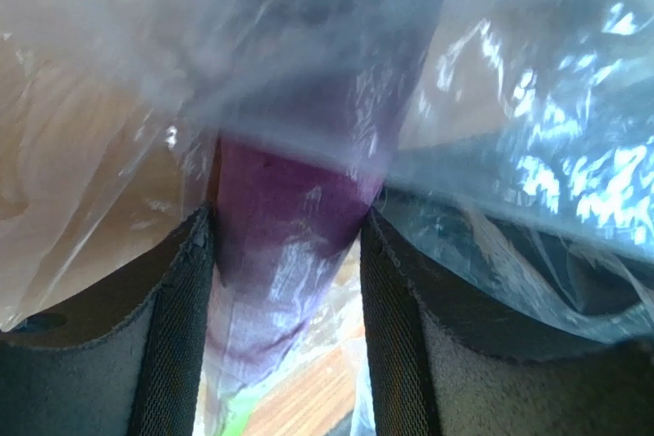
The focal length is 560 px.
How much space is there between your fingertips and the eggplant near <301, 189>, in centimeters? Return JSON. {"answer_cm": 2.2}
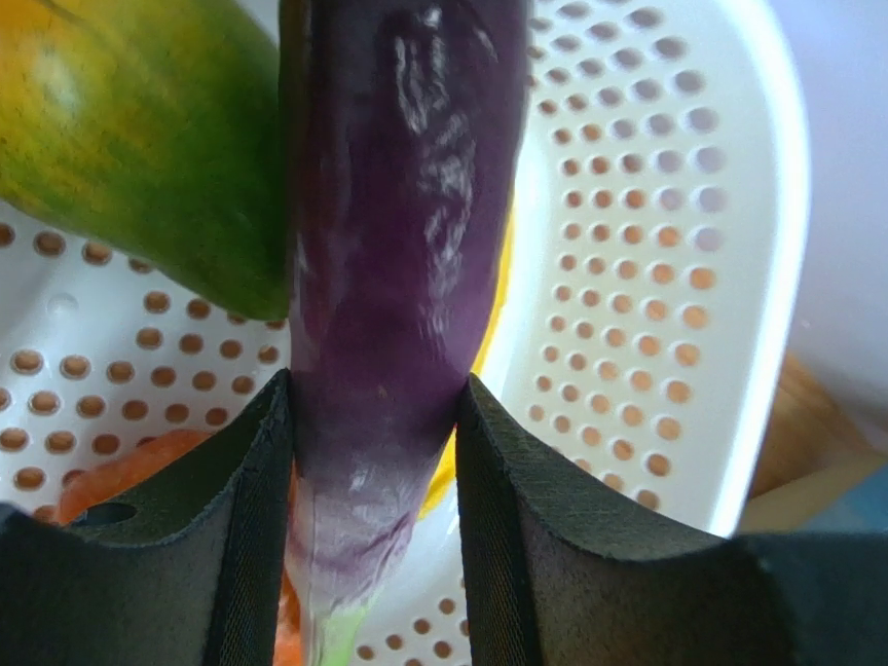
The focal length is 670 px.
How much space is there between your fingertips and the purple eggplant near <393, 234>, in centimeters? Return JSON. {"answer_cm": 5.7}
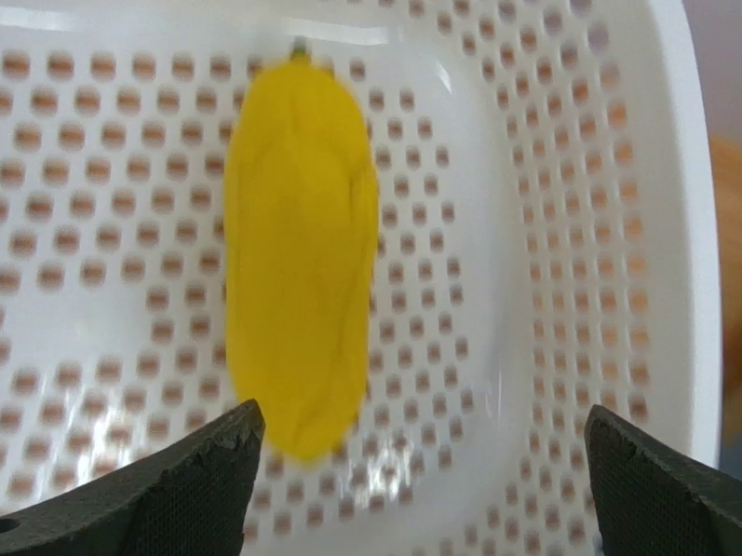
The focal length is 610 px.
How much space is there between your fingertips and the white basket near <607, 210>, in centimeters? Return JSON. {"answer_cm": 9.7}
